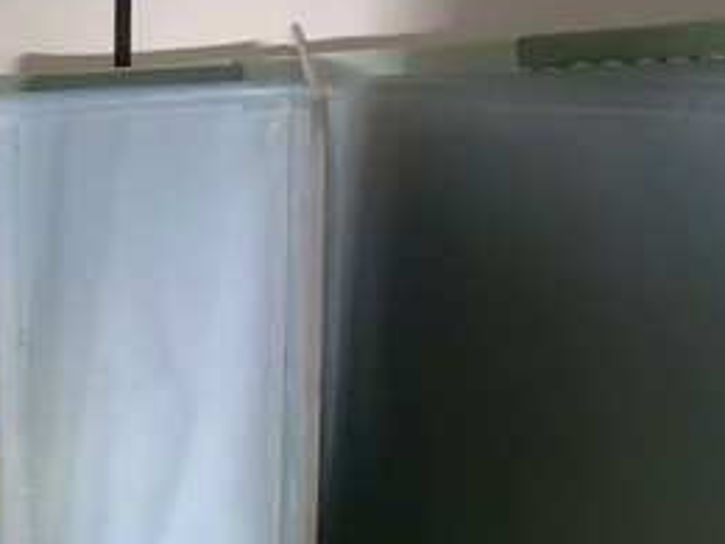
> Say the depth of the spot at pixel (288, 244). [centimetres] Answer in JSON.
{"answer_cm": 12.4}
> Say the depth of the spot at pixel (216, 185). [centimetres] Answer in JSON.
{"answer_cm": 13.1}
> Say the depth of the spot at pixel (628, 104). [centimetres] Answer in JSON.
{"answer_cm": 10.3}
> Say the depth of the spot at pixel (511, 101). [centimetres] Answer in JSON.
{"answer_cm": 11.0}
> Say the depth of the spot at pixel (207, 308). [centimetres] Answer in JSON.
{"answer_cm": 13.3}
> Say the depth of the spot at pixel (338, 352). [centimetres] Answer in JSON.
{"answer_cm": 12.3}
